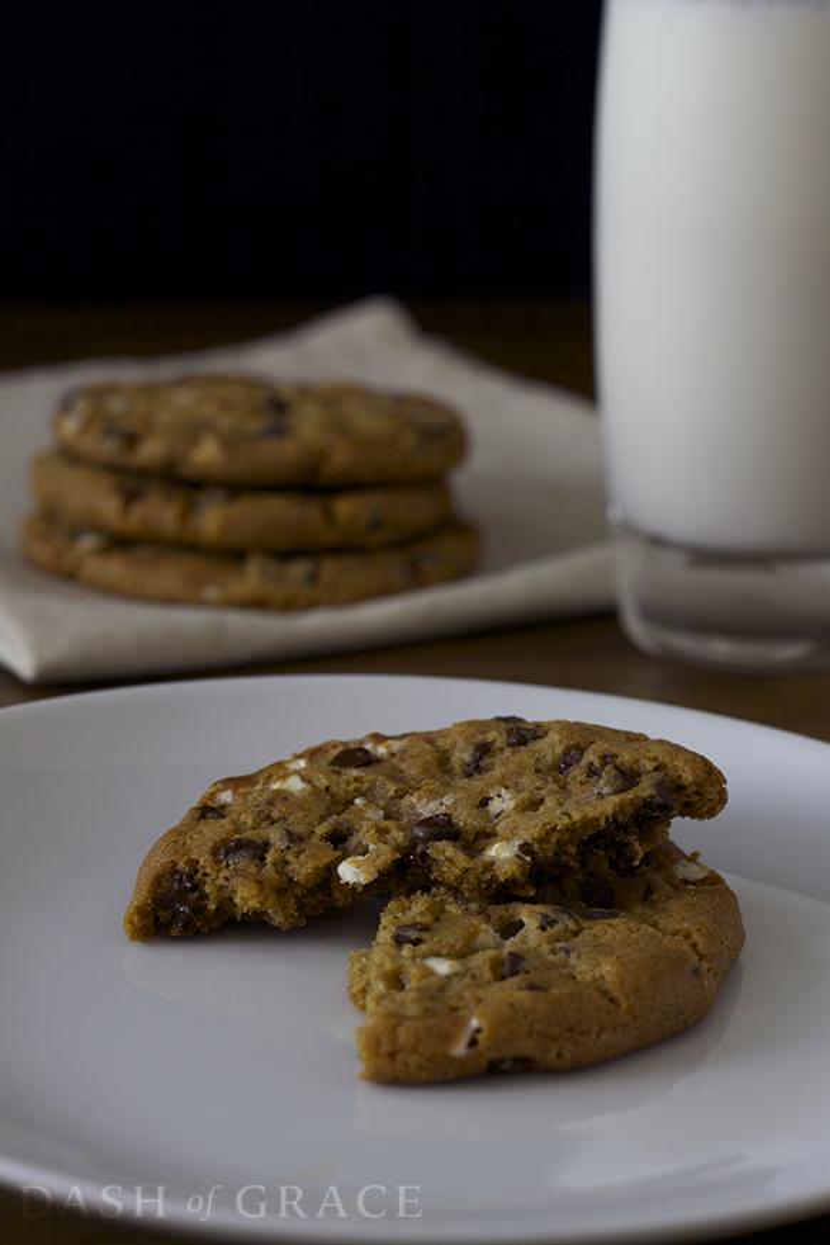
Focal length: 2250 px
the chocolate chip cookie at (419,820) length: 82mm
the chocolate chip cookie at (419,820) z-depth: 317mm
